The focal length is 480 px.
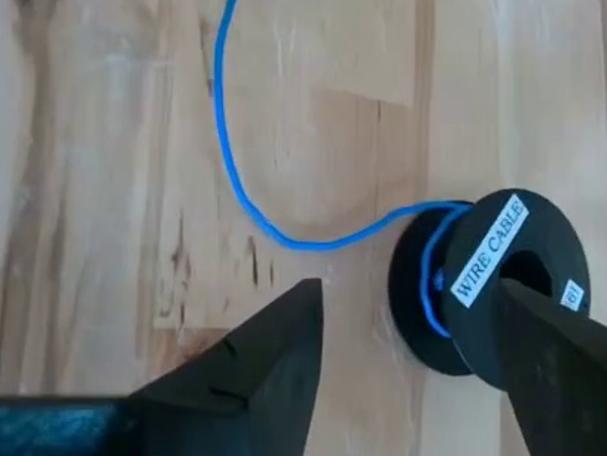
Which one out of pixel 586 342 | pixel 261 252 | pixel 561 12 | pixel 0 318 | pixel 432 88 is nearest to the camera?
pixel 586 342

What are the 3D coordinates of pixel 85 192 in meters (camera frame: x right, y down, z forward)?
(-0.056, -0.009, 0.131)

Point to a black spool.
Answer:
(493, 279)

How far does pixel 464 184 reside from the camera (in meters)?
0.177

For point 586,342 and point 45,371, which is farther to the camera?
point 45,371

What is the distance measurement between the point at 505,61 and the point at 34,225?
17.8cm

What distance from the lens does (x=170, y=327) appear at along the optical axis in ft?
0.444

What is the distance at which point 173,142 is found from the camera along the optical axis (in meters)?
0.140

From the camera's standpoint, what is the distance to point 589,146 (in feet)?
0.676

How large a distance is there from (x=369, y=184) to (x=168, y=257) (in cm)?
6.8

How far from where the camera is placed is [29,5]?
13.1cm

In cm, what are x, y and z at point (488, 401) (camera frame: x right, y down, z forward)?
(6.9, 6.5, 17.2)

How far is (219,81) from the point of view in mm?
147

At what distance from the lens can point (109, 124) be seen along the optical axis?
0.443ft

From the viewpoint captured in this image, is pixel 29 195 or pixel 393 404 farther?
pixel 393 404

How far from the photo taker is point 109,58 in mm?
137

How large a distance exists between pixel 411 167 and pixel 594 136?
0.352 feet

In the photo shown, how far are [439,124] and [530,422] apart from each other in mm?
119
